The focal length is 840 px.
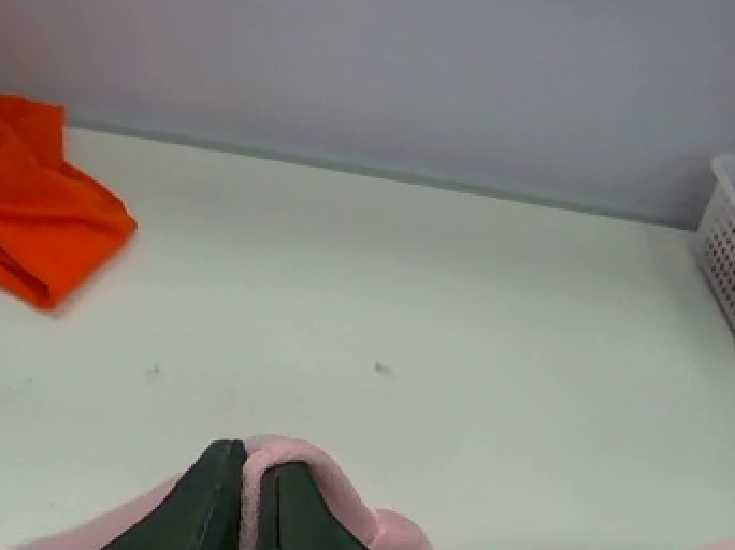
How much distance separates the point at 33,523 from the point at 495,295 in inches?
18.85

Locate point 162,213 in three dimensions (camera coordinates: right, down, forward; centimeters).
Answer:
(-18.6, -5.5, 75.8)

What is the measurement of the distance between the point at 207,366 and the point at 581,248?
17.83 inches

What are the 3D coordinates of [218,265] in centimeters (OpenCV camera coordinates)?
(-13.2, -0.8, 73.5)

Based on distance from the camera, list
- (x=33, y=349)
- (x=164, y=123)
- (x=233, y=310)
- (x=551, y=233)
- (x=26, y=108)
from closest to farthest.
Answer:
1. (x=33, y=349)
2. (x=233, y=310)
3. (x=26, y=108)
4. (x=164, y=123)
5. (x=551, y=233)

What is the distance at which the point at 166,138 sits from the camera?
84.9 centimetres

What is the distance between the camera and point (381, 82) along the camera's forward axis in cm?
85.2

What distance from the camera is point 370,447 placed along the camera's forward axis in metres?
0.65

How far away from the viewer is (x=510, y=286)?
843 mm

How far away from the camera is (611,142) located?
94.8 cm

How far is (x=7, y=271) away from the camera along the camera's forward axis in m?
0.64

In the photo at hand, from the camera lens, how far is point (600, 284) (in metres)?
0.89

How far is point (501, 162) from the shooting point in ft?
3.10

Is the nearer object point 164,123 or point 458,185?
point 164,123

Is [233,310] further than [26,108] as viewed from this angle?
No

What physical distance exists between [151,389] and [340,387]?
155mm

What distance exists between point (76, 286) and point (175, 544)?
0.60 m

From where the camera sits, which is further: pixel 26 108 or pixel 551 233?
pixel 551 233

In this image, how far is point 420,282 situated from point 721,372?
31.4cm

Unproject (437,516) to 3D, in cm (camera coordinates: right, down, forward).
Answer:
(5.3, 18.3, 62.7)

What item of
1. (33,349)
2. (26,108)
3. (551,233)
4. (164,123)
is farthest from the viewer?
(551,233)

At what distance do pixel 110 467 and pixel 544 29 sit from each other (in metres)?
0.57

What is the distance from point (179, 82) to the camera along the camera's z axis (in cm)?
81.8
